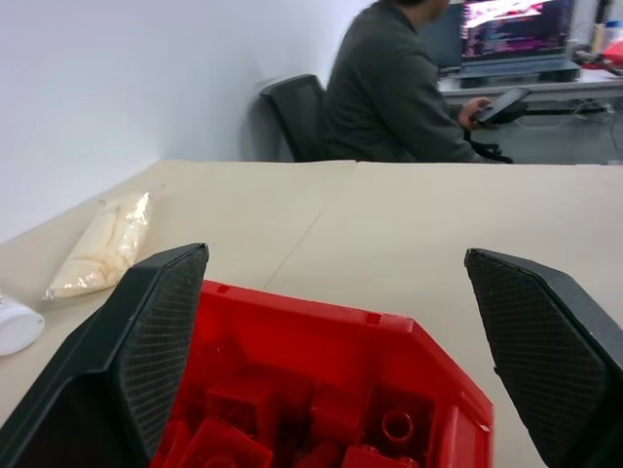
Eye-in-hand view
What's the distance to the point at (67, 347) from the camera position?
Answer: ~6.0 centimetres
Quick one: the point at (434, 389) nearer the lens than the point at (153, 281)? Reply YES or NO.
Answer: NO
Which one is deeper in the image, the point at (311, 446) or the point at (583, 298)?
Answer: the point at (311, 446)
